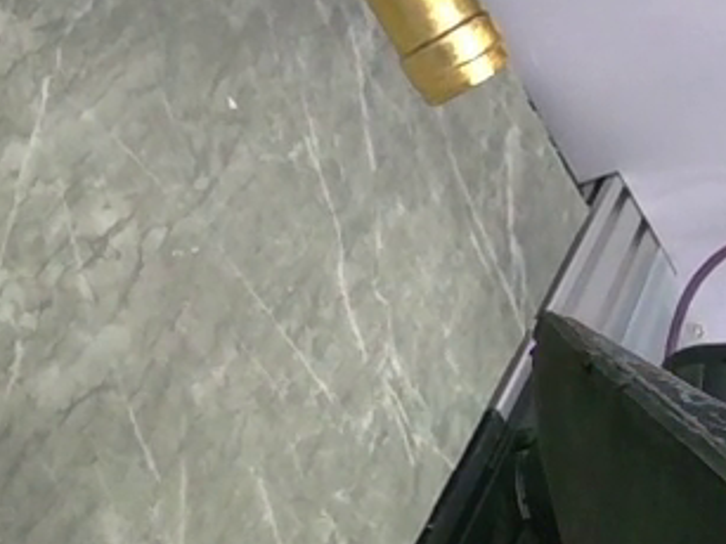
Depth to the point at (x=128, y=415), please. Measure in inches. No need to be exact. Answer: 15
Range to the point at (x=358, y=124)? Measure in inches. No need to be exact. Answer: 21
Give me the depth of the point at (x=251, y=268). Measure in inches. No need to be exact. Answer: 18
So how far away from us is the point at (x=289, y=145) in this picture? Measure in inches. No need to be exact. Answer: 19
At what distance from the camera does the point at (x=277, y=247) appear? Measure in inches. No need to be exact. Answer: 18
